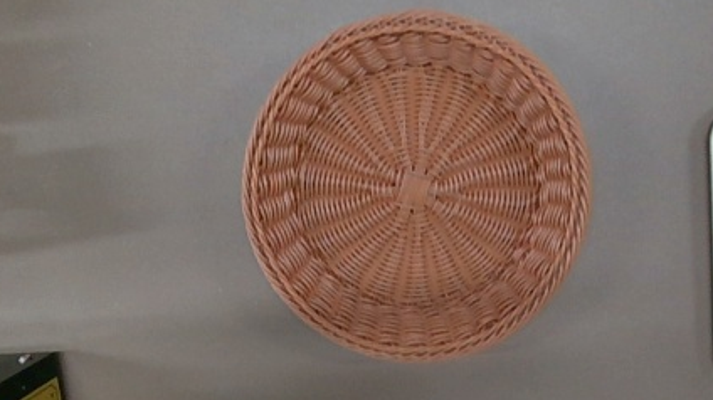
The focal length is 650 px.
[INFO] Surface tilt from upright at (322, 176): 84°
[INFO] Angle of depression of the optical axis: 83°
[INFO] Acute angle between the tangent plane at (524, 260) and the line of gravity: 42°
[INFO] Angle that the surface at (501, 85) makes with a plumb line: 34°
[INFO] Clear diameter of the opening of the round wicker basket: 270 mm
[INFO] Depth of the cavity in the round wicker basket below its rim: 48 mm
